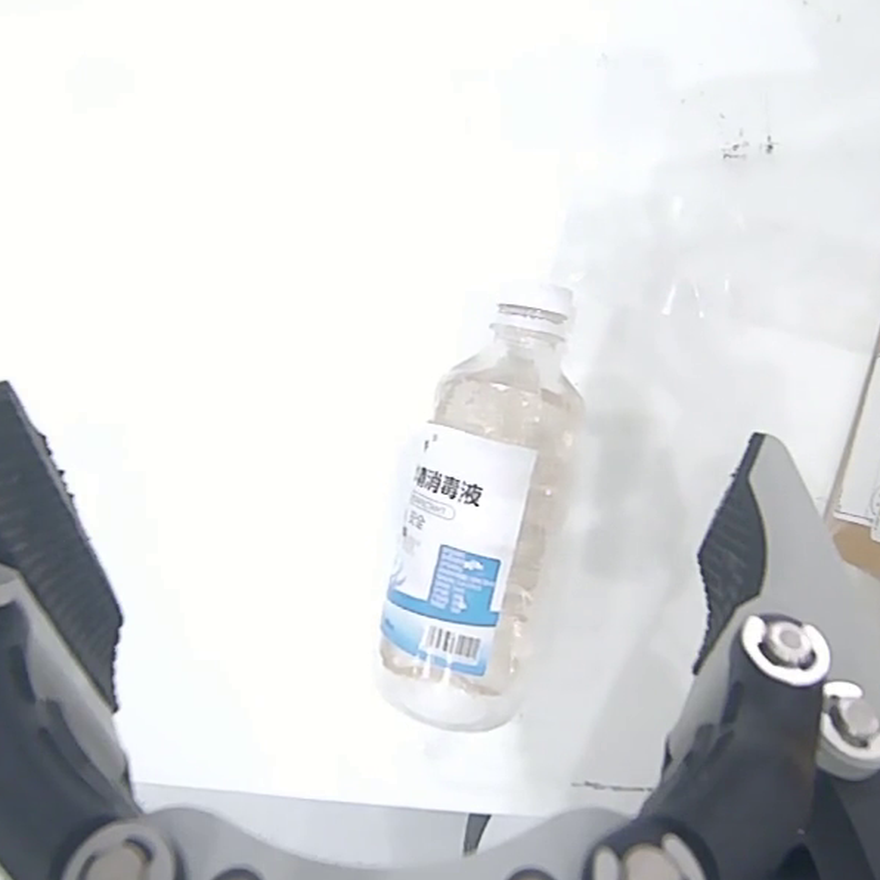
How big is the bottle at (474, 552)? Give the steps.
Actual size ≈ 18.0 cm
Endpoints: (436, 724), (535, 285)
Size in pixels = √((535 − 436)² + (724 − 285)²) = 450 px
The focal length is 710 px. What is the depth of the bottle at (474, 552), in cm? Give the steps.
Depth = focal length × actual size / size in pixels = 710 × 18.0 / 450 = 28.4 cm
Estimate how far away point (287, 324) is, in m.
0.344
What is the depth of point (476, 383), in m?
0.280
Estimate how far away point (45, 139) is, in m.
0.353
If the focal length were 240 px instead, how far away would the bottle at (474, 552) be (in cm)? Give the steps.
Depth = focal length × actual size / size in pixels = 240 × 18.0 / 450 = 9.6 cm
